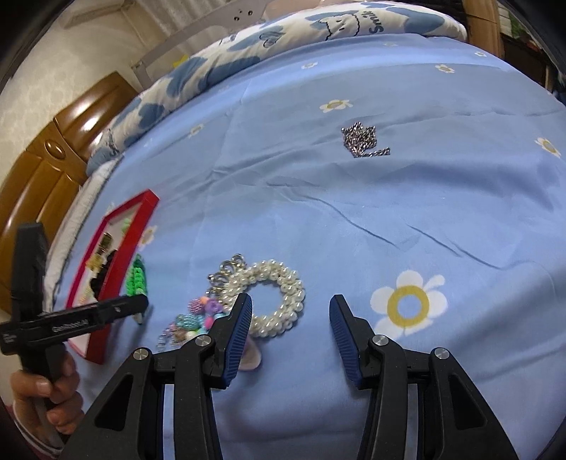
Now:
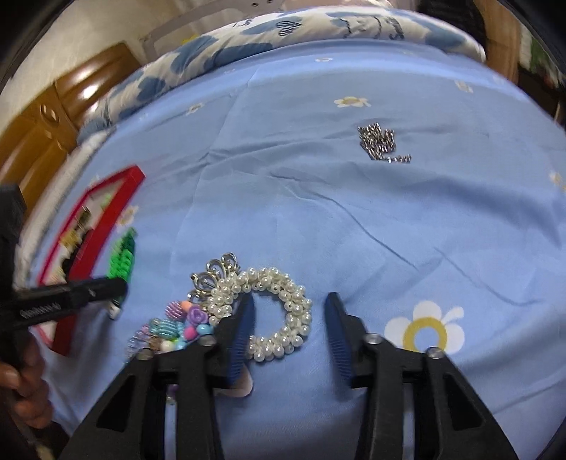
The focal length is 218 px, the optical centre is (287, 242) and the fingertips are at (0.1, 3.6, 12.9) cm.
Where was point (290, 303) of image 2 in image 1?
[285, 285]
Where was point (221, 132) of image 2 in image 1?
[222, 150]
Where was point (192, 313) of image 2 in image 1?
[210, 305]
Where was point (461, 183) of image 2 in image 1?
[434, 165]
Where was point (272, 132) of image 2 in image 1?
[267, 145]
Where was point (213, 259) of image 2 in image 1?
[225, 261]
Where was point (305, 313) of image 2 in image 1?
[298, 292]
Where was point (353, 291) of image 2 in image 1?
[341, 271]
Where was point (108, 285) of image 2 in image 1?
[129, 302]
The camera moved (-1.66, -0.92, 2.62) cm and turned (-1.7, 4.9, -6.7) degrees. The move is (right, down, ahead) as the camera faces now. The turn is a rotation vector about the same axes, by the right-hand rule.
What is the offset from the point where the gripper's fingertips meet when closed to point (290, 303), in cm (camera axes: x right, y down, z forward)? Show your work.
Match in image 1: (285, 285)
Lens distortion: small
Without the rotation = (285, 285) rotated by (1.7, -4.9, 6.7) degrees = (262, 277)
Disparity in x = 262 - 290 = -28 px
Pixels from centre = 262 - 287 = -25 px
Depth = (focal length * move right - pixels from centre * move ahead) / disparity = (218 * (-1.66) - (-25) * 2.62) / (-28) = (-361.88 - (-65.5)) / (-28) = -296.38 / (-28) = 10.6 cm
Right of the camera = (x - centre x) * depth / focal length = (290 - 287) * 10.6 / 218 = 0.1 cm
Down from the camera = (y - centre y) * depth / focal length = (303 - 242) * 10.6 / 218 = 3.0 cm
Offset = (right, down, depth) - fingertips = (0.1, 3.0, 10.6) - (0.1, 3.6, 12.9) = (0.0, -0.6, -2.3) cm
Between the fingers? maybe
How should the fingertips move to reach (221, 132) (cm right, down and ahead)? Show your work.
Match in image 1: (222, 150)
Lens distortion: too large to triangulate
Depth: about 26.6 cm
Right of the camera: about -9.3 cm
Down from the camera: about -15.4 cm
Offset = (right, down, depth) - fingertips = (-9.3, -15.4, 26.6) - (0.1, 3.6, 12.9) = (-9.4, -19.0, 13.7) cm
Between the fingers? no
